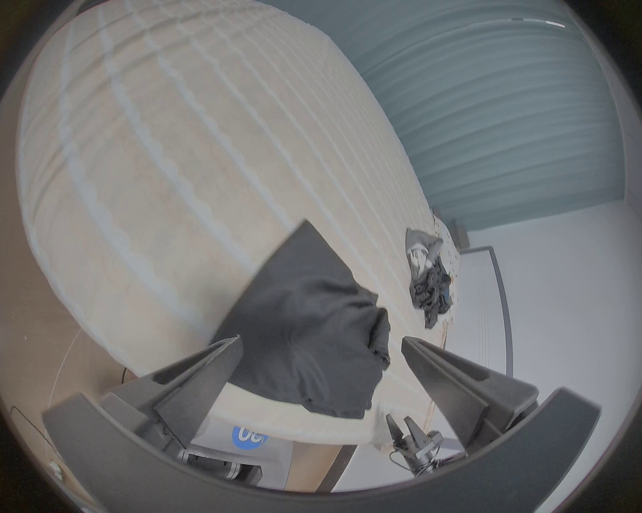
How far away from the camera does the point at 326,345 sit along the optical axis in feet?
0.719

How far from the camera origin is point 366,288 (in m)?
0.334

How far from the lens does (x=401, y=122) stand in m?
1.105

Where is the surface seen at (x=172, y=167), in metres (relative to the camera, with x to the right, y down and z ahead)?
(-0.145, -0.087, 0.126)

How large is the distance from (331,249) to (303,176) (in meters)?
0.122

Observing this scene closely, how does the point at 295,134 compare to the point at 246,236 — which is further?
the point at 295,134

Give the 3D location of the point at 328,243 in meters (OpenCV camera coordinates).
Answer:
(0.014, -0.020, 0.272)

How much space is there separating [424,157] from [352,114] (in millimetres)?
1154

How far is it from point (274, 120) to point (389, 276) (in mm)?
414

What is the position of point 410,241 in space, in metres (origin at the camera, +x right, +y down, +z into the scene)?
(0.315, -0.052, 0.560)

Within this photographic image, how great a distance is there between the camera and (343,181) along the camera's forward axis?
336 millimetres

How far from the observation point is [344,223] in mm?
315

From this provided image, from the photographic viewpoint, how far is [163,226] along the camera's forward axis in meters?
0.119

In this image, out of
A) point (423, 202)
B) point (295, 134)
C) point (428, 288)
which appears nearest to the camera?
point (295, 134)

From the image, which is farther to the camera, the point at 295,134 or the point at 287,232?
the point at 295,134

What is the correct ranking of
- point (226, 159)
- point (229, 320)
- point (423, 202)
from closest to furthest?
point (229, 320), point (226, 159), point (423, 202)

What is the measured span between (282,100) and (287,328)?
14.67 inches

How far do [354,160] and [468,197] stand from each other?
61.53 inches

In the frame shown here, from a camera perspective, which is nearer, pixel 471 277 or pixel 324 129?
pixel 324 129

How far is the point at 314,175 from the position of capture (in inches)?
10.83

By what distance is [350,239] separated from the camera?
1.051 ft

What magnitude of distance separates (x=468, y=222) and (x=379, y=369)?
1.863 metres

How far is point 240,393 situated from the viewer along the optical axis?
0.139 m
